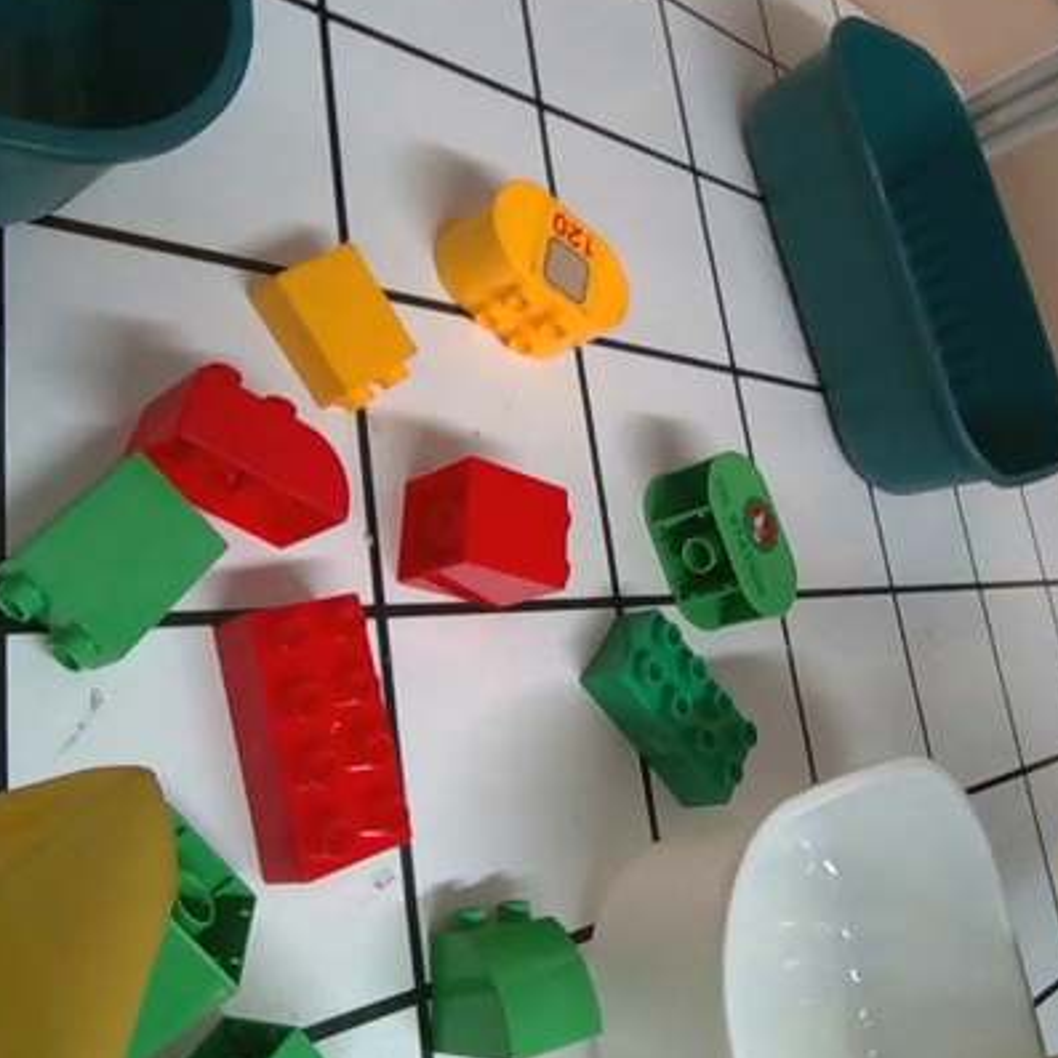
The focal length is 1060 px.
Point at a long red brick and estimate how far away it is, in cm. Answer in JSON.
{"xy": [313, 734], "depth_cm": 25.1}
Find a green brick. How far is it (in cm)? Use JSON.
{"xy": [667, 702], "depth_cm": 34.0}
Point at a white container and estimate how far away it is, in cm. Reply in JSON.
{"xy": [875, 939], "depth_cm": 38.6}
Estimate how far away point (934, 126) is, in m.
0.608
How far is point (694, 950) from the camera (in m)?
0.277
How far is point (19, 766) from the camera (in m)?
0.221
